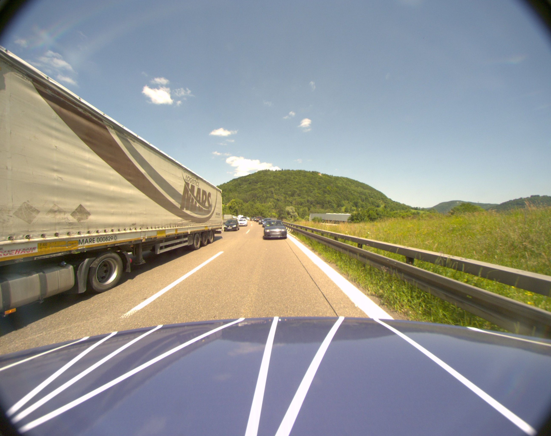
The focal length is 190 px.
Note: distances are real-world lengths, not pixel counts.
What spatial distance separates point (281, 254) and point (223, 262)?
8.43 ft

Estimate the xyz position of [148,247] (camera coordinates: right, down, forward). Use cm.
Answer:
(-422, 88, 636)

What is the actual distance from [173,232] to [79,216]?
147 inches

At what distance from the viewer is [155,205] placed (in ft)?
21.0

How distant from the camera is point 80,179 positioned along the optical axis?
3873 mm

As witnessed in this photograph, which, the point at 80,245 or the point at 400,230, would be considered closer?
the point at 80,245

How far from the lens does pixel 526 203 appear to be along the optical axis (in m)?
8.62

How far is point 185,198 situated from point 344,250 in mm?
7109

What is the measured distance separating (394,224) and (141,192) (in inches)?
801

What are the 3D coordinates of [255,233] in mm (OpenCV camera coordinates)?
(-2346, 1424, 21462)

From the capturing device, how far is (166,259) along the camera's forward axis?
27.8 feet

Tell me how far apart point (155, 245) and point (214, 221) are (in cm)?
689

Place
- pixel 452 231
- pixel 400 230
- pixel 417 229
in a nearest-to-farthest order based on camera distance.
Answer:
1. pixel 452 231
2. pixel 417 229
3. pixel 400 230

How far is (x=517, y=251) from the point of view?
17.0ft

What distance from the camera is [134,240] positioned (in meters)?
5.37

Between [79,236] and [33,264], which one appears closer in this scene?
[33,264]

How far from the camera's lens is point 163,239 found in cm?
679

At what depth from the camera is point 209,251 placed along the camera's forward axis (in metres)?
10.5

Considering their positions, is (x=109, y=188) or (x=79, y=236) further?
(x=109, y=188)

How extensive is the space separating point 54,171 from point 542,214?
52.3 ft

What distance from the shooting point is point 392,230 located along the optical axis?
1769 centimetres

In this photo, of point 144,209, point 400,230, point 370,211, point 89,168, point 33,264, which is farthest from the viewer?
point 370,211

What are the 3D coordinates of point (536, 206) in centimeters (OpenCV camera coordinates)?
(1113, -60, 829)
